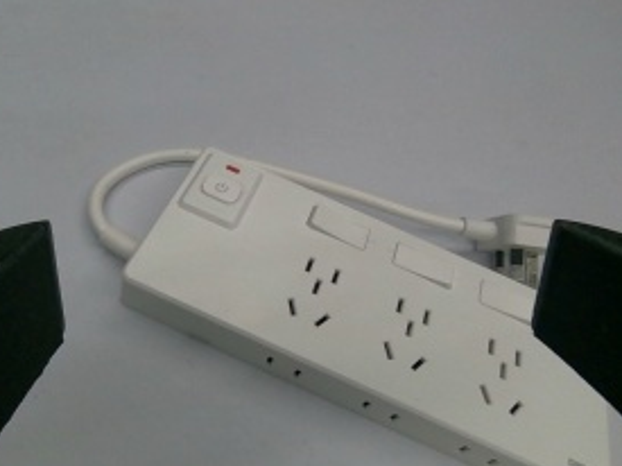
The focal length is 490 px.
Estimate how far from the lens point <494, 367> is.

Roughly 22.1 centimeters.

So is the strip at <374, 326> further from the camera than 43 centimeters, would you say? Return a boolean.

False

What's the distance from my viewpoint to point <541, 191>?

Roughly 33.4 centimeters.

How far is the strip at <374, 326> located from point <541, 191>?

Roughly 18.4 centimeters.

Which is the closer of the two, point <473, 200> or point <476, 304>?

Point <476, 304>.

How far back from the lens is point <206, 279>?

Roughly 20.5 centimeters.

